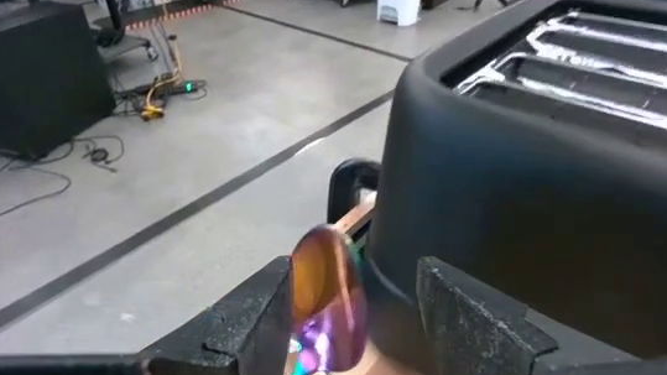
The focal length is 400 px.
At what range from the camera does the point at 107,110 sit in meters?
2.183

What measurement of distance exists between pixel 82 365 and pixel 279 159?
6.148 feet

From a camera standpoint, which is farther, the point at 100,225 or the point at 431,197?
the point at 100,225

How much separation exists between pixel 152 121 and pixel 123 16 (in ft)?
4.352

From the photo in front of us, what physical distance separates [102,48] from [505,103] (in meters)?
3.144

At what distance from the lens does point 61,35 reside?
6.022 feet

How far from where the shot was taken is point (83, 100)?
202.6 centimetres

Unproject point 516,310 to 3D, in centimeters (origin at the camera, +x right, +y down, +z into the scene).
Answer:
(3.4, 2.3, 7.4)

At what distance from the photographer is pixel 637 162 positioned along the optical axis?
0.121 meters

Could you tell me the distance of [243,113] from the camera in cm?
224.4

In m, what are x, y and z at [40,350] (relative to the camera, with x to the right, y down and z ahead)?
(-0.847, 0.471, 1.099)

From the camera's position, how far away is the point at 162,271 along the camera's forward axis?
1339 mm

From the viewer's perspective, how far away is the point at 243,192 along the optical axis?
1.686 m

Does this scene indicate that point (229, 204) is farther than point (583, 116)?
Yes

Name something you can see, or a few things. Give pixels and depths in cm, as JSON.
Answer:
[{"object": "green-handled spoon", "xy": [327, 285], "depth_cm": 10.9}]

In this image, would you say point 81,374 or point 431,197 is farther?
point 431,197

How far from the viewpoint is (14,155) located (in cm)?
183.9
